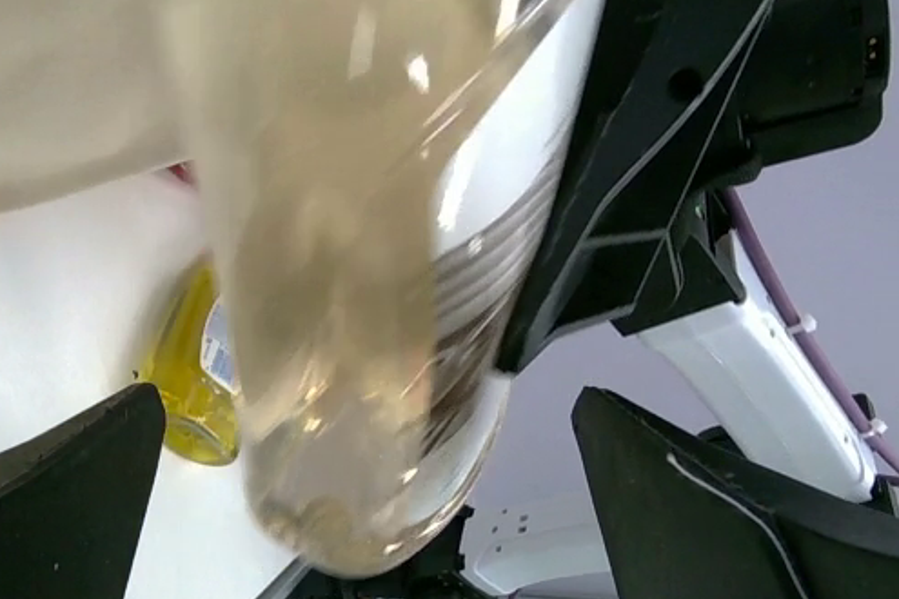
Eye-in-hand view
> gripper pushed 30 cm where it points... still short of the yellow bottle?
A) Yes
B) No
B
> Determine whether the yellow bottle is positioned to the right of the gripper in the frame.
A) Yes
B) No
B
